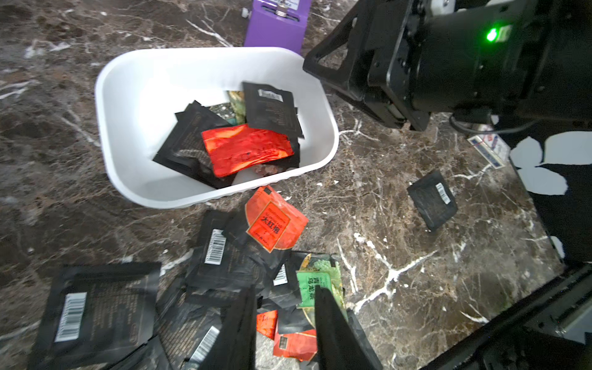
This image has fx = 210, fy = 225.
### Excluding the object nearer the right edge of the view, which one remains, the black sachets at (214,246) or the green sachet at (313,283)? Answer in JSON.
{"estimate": "the black sachets"}

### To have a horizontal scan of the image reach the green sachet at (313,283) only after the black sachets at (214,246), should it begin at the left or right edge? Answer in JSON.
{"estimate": "left"}

